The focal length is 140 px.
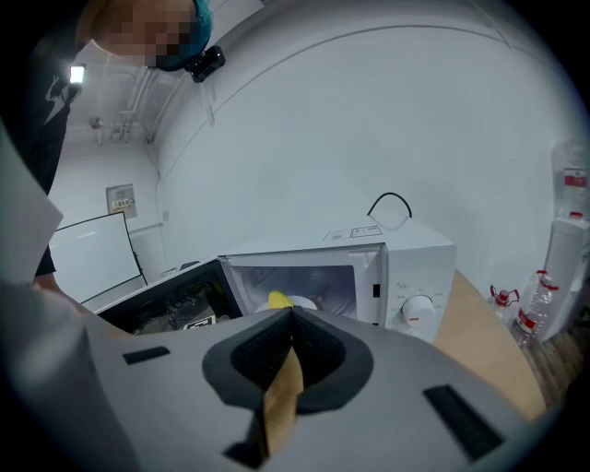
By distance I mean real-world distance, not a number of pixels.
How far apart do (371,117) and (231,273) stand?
812 millimetres

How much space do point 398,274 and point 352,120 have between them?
70.9 cm

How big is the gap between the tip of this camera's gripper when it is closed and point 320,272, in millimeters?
388

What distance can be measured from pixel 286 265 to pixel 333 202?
510 mm

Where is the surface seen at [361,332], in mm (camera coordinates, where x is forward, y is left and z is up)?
(66, -39, -56)

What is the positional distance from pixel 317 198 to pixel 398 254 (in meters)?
0.592

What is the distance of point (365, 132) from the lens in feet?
1.641

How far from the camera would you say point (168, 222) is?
1.606 metres

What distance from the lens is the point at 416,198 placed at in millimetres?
480

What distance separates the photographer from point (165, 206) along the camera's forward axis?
1.566 m

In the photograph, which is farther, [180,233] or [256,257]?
[180,233]

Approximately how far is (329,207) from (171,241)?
2240 mm

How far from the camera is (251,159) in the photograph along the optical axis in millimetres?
788

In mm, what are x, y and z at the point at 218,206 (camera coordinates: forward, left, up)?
(1011, 597, 232)

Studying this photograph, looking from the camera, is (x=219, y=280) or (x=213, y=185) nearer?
(x=219, y=280)

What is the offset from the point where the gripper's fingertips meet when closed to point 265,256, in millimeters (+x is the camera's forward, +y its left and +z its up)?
(139, 46, 14)

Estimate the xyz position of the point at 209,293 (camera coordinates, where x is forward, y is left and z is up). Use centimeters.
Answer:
(26.9, 18.8, -13.0)

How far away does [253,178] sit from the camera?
2.658 ft

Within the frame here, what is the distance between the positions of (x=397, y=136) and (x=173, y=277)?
0.882 meters

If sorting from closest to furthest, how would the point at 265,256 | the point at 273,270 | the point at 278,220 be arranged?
1. the point at 265,256
2. the point at 273,270
3. the point at 278,220

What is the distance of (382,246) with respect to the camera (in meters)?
0.149

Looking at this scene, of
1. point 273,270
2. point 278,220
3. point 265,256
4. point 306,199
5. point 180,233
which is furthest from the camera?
point 180,233

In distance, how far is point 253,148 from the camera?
76.5cm

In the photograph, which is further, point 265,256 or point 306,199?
point 306,199

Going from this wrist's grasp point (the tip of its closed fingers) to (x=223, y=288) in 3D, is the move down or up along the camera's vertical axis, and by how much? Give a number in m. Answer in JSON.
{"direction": "down", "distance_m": 0.070}

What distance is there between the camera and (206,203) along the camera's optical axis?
1085 mm

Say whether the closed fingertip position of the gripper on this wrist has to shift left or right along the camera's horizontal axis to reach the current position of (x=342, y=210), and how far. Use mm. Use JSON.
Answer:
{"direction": "right", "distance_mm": 236}
